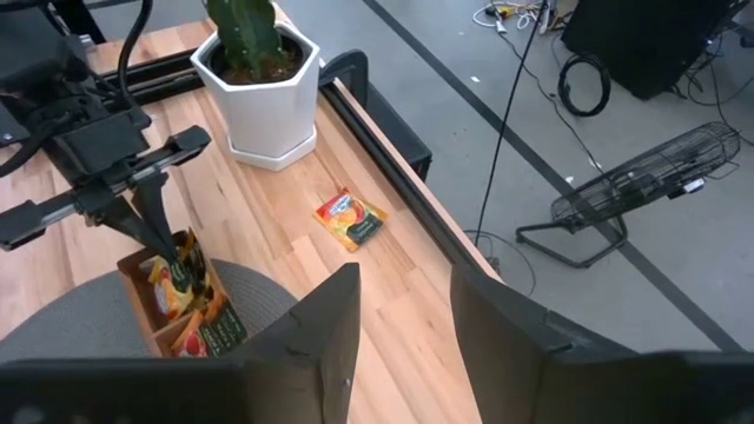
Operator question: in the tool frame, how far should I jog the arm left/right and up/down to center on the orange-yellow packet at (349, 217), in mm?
It's 42 mm left and 118 mm down.
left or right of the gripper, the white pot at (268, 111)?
It's left for the white pot at (268, 111).
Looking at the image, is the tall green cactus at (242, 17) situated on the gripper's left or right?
From what I can see, left.
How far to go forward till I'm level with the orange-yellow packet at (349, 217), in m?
About 0.355 m, forward only.
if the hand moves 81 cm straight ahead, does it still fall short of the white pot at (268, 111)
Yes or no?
No.
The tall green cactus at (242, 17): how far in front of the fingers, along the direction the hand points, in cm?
Still 32.9 cm.
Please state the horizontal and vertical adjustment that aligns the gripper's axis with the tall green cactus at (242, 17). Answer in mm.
You'd move 143 mm left and 107 mm up.
